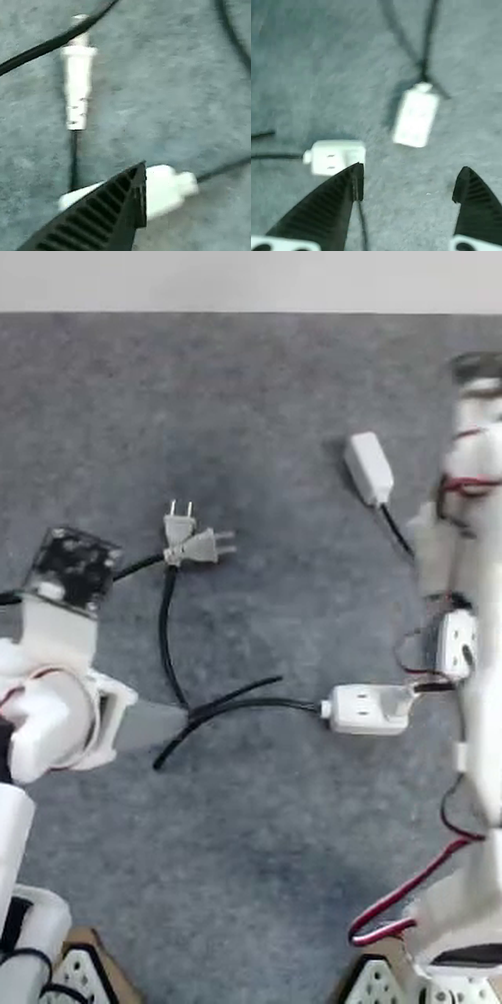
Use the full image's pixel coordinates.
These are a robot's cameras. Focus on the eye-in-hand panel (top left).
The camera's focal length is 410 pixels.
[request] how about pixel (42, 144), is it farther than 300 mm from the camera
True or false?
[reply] False
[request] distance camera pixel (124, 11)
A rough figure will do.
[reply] 205 mm
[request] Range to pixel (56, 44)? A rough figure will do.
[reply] 196 mm
